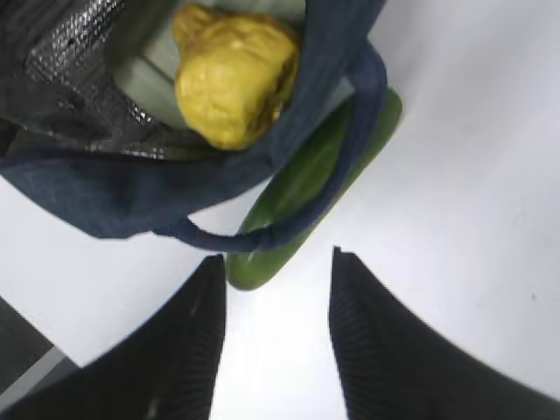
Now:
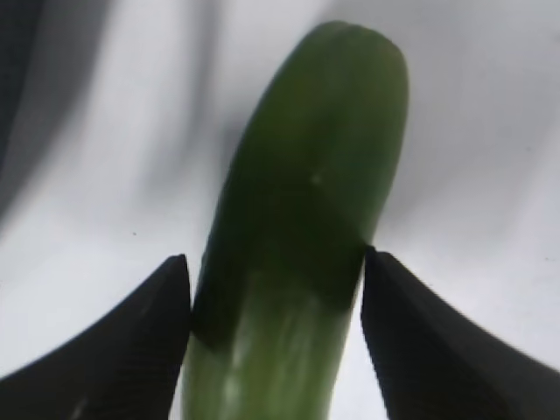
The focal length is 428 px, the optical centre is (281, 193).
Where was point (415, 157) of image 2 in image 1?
[397, 162]
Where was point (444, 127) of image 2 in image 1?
[413, 154]
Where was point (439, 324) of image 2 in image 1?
on the gripper
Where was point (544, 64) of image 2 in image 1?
[461, 143]
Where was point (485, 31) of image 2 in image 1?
[442, 122]
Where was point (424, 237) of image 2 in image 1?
[389, 199]
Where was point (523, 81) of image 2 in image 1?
[450, 147]
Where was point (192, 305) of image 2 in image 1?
on the gripper
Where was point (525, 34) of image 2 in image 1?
[457, 129]
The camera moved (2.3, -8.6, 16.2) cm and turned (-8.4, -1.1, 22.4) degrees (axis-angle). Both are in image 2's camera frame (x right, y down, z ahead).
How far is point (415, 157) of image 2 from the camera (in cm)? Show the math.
Match in image 1: (397, 162)
Lens distortion: small
With the camera's turn undone = (397, 162) rotated by (8.4, 1.1, -22.4) degrees = (375, 54)
Disparity in y = 54 - 157 = -103 px
Pixels from centre = 54 - 193 = -139 px
Depth = (focal length × move down - pixels from centre × move ahead) / disparity = (428 × (-8.6) - (-139) × 16.2) / (-103) = (-3680.8 - (-2251.8)) / (-103) = -1429 / (-103) = 13.9 cm
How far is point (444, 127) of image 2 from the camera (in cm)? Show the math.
Match in image 1: (413, 154)
Lens distortion: small
With the camera's turn undone = (413, 154) rotated by (8.4, 1.1, -22.4) degrees = (388, 39)
Disparity in y = 39 - 127 = -88 px
Pixels from centre = 39 - 193 = -154 px
Depth = (focal length × move down - pixels from centre × move ahead) / disparity = (428 × (-8.6) - (-154) × 16.2) / (-88) = (-3680.8 - (-2494.8)) / (-88) = -1186 / (-88) = 13.5 cm
